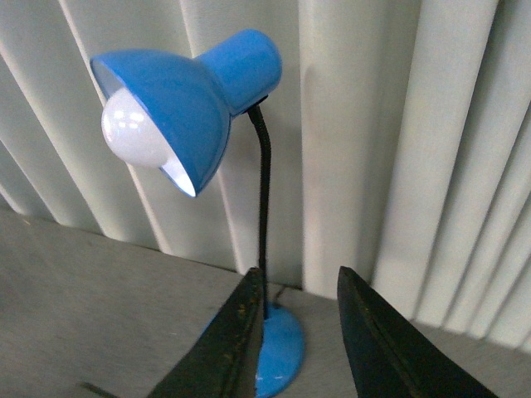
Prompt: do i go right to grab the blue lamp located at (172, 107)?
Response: no

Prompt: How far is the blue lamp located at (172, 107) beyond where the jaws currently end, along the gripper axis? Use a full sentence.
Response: The approach-axis offset between the TCP and the blue lamp located at (172, 107) is 10.0 cm.

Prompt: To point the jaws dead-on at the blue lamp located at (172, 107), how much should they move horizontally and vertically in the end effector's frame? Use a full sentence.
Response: To center the blue lamp located at (172, 107) on the tool axis, the gripper moves 5.8 cm to the left and 2.6 cm up.

